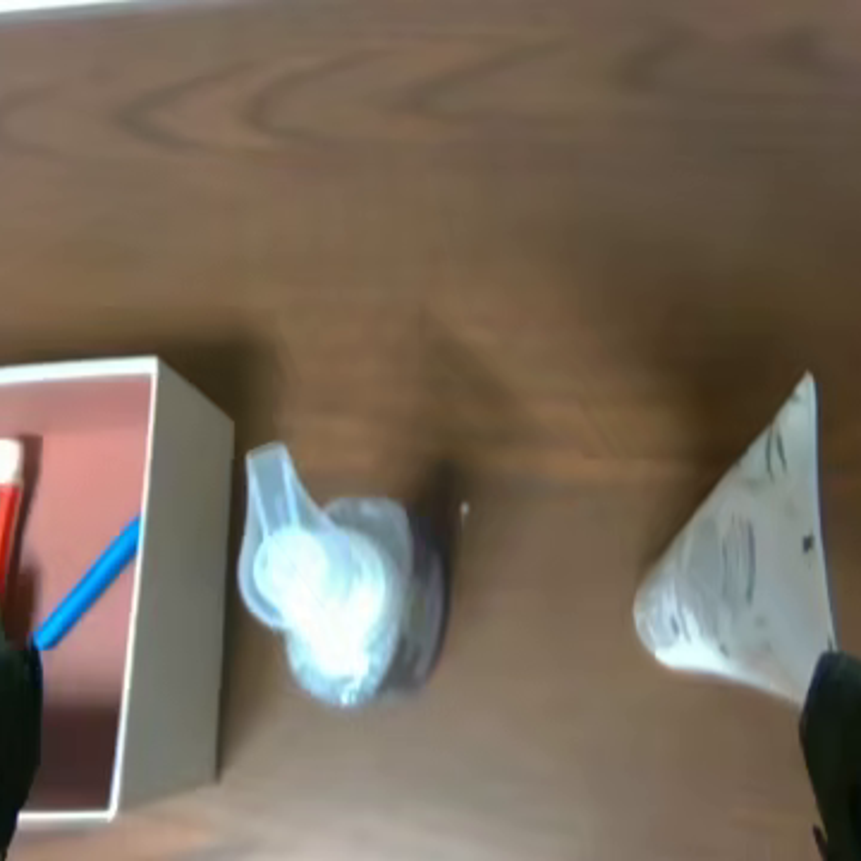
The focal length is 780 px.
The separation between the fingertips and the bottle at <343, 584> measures 16.9 cm.
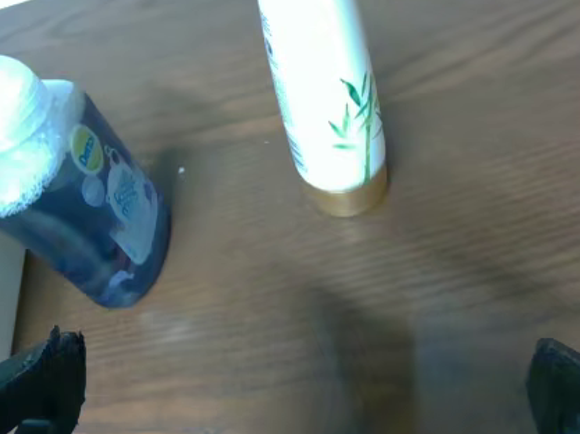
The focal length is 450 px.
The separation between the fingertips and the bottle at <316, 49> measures 12.3 cm.
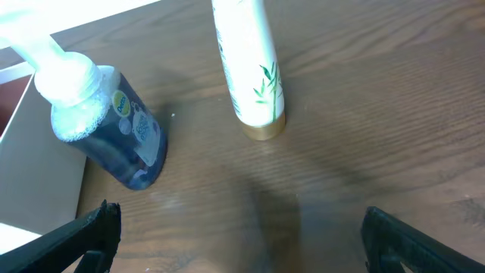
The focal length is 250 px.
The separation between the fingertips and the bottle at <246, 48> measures 12.3 cm.
